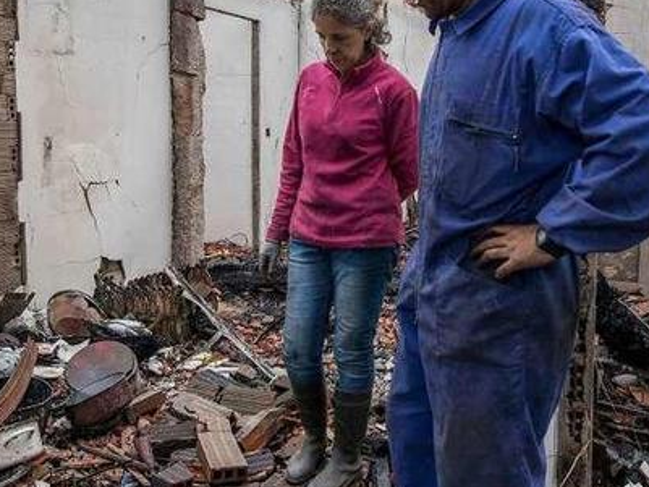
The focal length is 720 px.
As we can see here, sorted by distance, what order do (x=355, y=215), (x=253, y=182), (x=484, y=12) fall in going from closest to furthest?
(x=484, y=12)
(x=355, y=215)
(x=253, y=182)

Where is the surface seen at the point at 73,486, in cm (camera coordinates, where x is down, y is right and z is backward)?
(107, -111, -337)

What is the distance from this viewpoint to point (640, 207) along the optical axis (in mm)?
1708

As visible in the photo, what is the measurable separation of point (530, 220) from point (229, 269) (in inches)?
212

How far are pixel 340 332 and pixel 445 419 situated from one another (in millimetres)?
1055

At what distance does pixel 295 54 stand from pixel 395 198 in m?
6.79

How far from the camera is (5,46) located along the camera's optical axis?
4.55 meters

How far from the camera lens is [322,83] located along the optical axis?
10.1ft

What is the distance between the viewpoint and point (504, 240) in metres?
1.84

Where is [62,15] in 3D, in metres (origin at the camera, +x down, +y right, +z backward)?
(-1.57, -1.79, -4.98)

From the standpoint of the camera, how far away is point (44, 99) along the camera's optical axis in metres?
4.93

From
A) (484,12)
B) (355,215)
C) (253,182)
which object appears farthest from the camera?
(253,182)

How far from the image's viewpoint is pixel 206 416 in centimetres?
392

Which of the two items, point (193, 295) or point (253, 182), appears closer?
point (193, 295)

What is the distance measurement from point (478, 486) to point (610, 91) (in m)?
1.11

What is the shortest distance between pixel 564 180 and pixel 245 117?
23.5 feet

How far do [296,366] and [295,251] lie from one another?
49 cm

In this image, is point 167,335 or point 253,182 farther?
point 253,182

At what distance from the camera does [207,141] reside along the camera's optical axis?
839 cm

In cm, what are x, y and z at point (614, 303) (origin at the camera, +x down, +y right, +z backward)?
(36, 175, -429)

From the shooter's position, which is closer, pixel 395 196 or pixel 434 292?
pixel 434 292

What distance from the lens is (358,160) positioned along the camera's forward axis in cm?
297

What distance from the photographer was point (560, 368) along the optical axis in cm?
204
